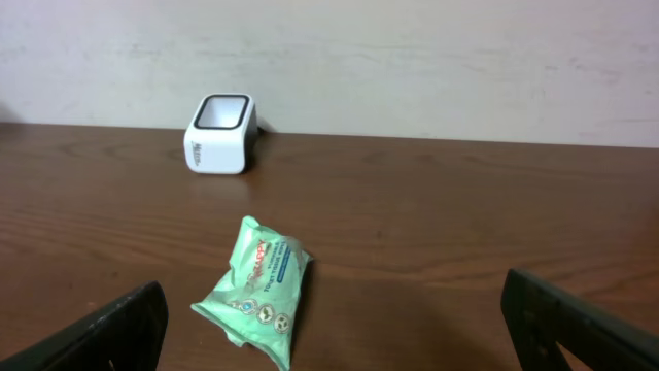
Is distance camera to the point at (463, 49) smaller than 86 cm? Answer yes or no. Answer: yes
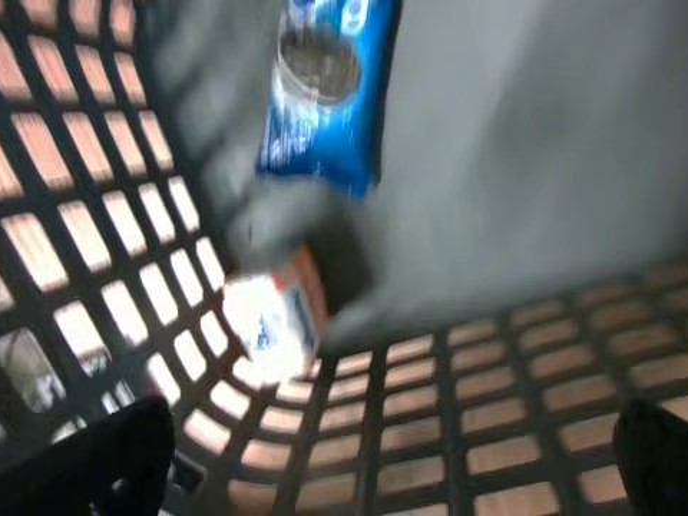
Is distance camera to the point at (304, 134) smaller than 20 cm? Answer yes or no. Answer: no
